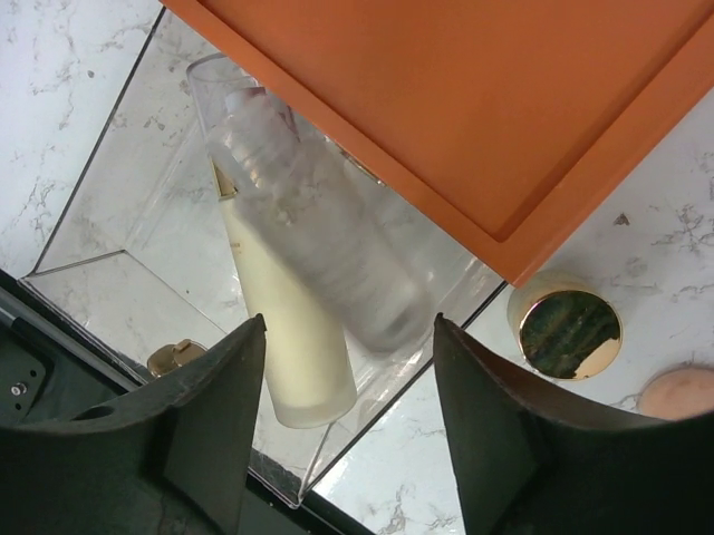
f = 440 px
Question: How big is the depth gap between the spot at [134, 354] and the spot at [684, 219], in millimeters? A rough figure will do.
Answer: 100 mm

Question: Pick the nearer of the spot at [635, 208] and the spot at [566, 515].
Answer: the spot at [566, 515]

Question: How much distance separates the camera from the spot at [573, 247], in millimeters? A rough figure will do.
Answer: 278 mm

Question: What's the camera's distance to the spot at [620, 380], in millimeters? A rough figure will do.
Answer: 290 mm

Question: I'd like the distance from the camera to the spot at [568, 224]. (Unit: millimeters) A rough figure will do.
Answer: 137 mm

